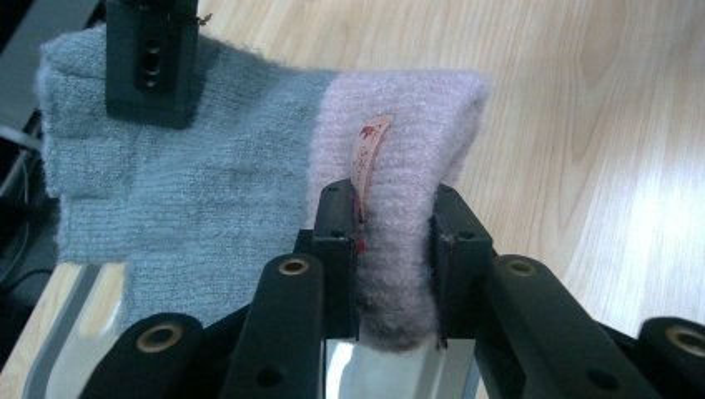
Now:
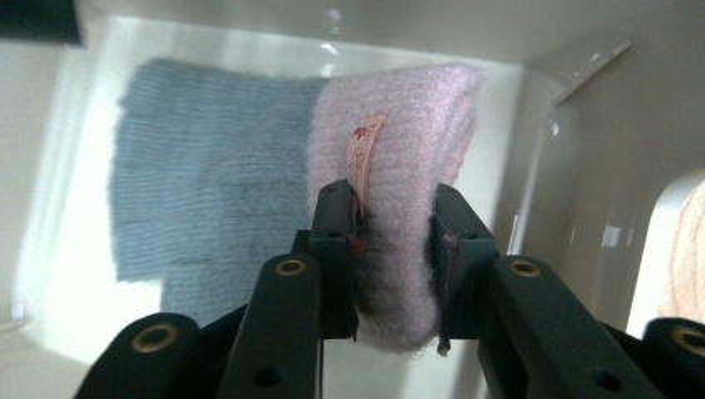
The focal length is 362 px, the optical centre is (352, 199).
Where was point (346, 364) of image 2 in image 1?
out of view
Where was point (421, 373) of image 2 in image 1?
out of view
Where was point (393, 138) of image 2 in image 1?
moved
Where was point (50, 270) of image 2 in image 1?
hidden
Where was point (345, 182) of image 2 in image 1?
moved
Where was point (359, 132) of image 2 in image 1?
moved
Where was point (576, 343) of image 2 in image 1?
on the gripper
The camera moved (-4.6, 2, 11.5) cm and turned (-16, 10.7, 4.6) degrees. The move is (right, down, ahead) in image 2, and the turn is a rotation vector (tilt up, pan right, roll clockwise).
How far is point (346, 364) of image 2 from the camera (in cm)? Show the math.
In image 1: out of view, so can't triangulate
Depth: about 15.2 cm
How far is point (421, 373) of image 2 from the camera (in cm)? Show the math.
In image 1: out of view, so can't triangulate
Depth: about 14.6 cm
